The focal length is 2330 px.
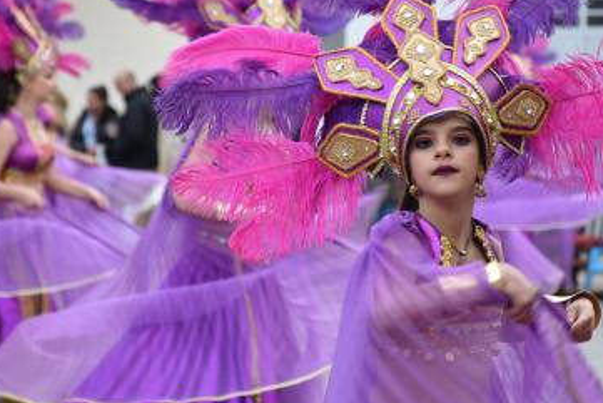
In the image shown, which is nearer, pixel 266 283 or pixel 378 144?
pixel 378 144

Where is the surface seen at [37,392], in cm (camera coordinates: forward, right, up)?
(856, -97, -70)

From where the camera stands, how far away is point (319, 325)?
825 centimetres

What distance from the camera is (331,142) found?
5733mm

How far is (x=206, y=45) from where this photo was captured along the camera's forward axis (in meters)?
6.08

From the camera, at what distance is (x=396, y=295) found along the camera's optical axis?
17.5 feet

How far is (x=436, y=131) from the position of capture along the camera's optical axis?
5605 millimetres

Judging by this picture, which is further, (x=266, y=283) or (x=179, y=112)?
(x=266, y=283)

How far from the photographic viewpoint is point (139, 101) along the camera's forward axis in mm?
20973

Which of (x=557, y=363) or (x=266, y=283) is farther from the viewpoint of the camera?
(x=266, y=283)

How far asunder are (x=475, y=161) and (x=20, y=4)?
723cm

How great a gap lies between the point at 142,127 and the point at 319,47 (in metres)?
14.9

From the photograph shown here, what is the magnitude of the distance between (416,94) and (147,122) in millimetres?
15501

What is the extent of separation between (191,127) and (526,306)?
1.24 metres

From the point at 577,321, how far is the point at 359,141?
70 centimetres

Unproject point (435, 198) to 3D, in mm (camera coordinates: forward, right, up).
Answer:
(5614, 323, 8)

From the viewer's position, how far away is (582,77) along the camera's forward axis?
585 centimetres

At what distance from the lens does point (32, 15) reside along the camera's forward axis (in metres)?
12.4

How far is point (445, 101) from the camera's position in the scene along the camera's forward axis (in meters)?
5.61

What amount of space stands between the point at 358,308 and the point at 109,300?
315cm

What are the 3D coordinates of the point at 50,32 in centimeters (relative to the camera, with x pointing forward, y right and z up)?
(1259, -135, 91)
